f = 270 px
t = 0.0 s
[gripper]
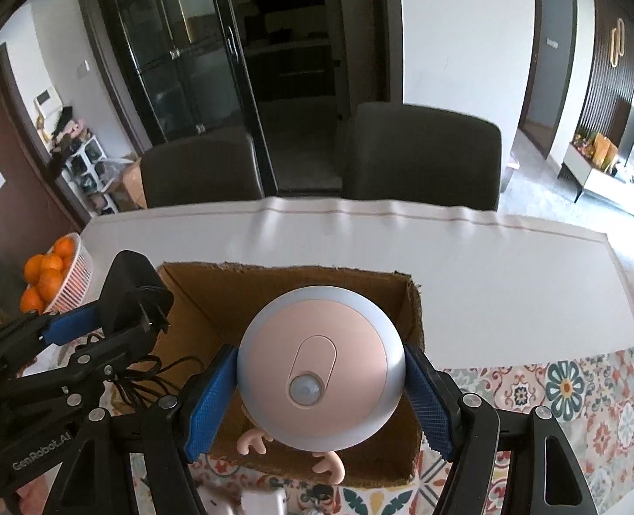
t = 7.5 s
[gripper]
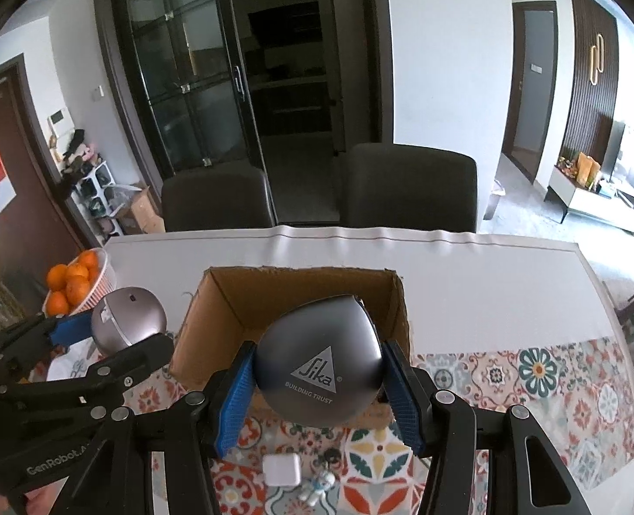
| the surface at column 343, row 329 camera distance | 4 inches |
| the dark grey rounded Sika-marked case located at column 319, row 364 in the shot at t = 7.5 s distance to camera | 4 inches |
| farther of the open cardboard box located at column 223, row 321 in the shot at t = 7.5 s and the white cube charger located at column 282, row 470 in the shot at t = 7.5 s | the open cardboard box |
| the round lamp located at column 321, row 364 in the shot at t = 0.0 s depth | 3 inches |
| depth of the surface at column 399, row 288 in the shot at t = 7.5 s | 11 inches |
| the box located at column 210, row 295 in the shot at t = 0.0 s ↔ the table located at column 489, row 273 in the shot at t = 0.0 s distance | 15 inches |
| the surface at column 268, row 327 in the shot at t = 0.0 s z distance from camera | 4 inches |
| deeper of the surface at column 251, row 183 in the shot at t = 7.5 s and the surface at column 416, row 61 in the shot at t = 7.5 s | the surface at column 416, row 61 in the shot at t = 7.5 s |
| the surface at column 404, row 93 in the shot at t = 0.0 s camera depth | 38 inches |
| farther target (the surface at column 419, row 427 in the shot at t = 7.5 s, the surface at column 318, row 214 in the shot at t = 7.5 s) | the surface at column 318, row 214 in the shot at t = 7.5 s |
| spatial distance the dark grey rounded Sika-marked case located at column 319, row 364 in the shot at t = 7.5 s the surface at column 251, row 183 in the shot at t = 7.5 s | 24 inches |
